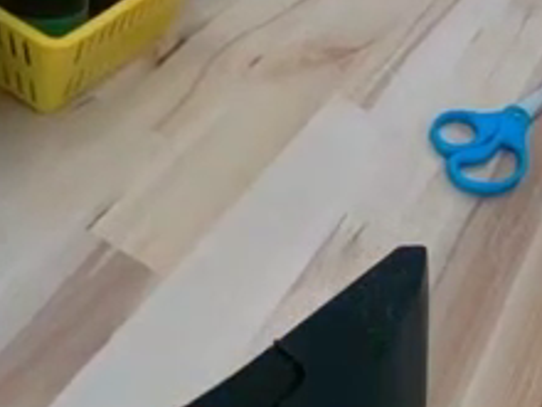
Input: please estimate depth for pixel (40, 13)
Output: approx. 35.4 cm
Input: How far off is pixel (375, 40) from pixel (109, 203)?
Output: approx. 19.3 cm
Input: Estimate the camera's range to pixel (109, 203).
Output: approx. 36.9 cm
